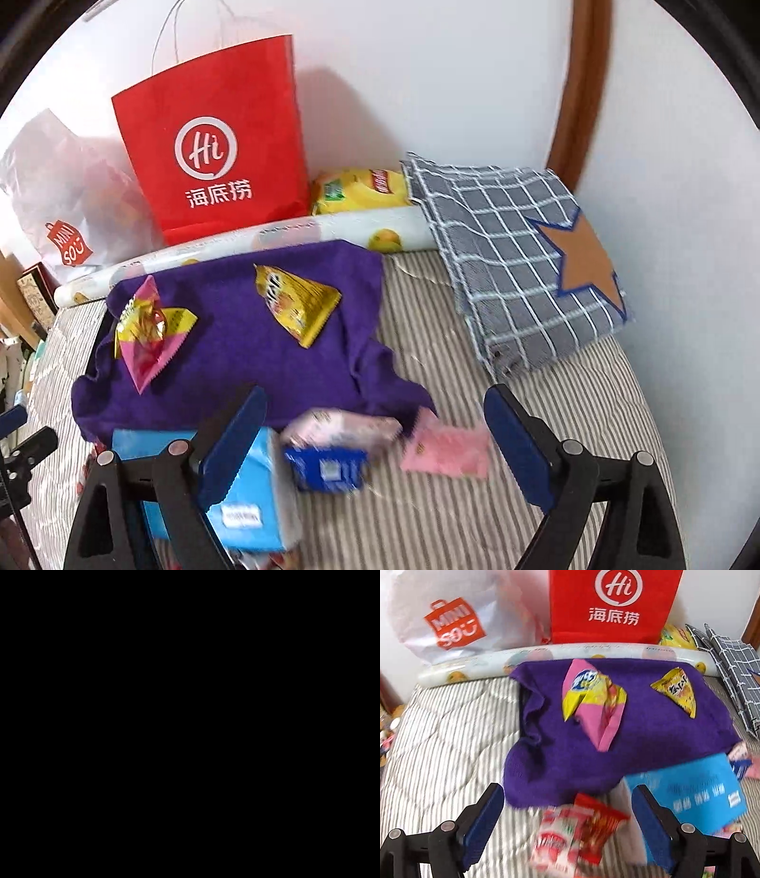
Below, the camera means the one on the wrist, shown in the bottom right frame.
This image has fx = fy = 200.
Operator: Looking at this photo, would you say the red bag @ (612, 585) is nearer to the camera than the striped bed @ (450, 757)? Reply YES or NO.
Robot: NO
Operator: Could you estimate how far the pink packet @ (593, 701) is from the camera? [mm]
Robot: 231
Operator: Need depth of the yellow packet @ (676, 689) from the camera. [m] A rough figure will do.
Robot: 0.30
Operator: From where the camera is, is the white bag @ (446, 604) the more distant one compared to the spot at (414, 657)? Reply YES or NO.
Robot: NO
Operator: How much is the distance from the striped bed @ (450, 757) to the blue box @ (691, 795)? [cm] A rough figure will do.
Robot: 30
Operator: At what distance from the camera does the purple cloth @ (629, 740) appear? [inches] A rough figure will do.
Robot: 11
